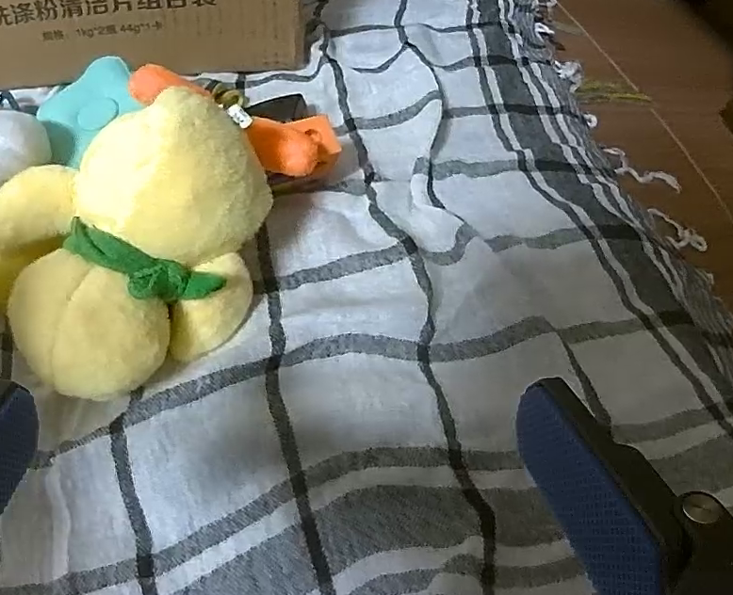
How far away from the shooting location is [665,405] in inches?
8.47

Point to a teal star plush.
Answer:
[89,118]

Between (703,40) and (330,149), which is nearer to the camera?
(330,149)

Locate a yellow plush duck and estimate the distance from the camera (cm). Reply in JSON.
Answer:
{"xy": [137, 249], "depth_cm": 18.2}

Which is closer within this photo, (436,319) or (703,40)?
(436,319)

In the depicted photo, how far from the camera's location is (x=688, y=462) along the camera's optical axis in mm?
199

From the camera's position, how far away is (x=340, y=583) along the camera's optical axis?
16.9cm

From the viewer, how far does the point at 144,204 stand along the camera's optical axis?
175mm

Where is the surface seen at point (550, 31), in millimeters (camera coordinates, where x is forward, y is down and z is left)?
(413, -204, -154)

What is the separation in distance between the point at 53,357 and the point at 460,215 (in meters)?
0.185

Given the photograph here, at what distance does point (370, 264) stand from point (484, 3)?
272 mm

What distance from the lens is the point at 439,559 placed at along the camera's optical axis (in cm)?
17.6

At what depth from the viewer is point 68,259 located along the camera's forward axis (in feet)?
0.577

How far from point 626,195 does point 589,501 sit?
9.67 inches

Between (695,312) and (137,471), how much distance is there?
0.821 ft

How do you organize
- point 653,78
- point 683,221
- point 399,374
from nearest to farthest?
point 399,374 < point 683,221 < point 653,78

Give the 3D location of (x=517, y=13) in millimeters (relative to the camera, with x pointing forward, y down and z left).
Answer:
(406, -215, -125)

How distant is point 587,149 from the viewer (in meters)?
0.304

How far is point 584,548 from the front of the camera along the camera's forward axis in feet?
0.274
